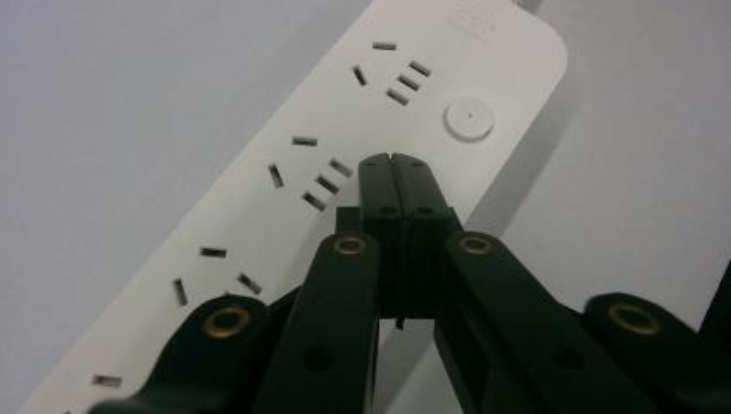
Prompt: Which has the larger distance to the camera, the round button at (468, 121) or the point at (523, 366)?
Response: the round button at (468, 121)

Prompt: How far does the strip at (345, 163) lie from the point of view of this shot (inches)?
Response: 4.5 in

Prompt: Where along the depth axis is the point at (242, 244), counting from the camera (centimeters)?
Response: 10.8 cm

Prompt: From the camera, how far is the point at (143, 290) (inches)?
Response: 4.1 in

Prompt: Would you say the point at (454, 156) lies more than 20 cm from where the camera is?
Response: no

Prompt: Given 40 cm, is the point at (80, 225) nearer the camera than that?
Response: yes

